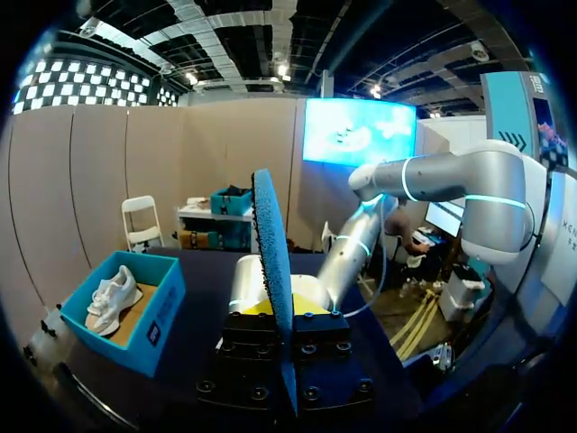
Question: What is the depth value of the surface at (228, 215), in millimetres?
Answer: 1548 mm.

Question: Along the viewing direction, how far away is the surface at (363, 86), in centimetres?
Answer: 503.0 cm.

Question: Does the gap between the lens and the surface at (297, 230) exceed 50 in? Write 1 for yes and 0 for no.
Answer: 1

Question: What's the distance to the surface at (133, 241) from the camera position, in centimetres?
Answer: 161.6 cm.

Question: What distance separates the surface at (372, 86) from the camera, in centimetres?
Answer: 494.9 cm.

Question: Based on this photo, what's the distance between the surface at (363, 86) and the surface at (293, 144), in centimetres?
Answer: 557.0 cm.

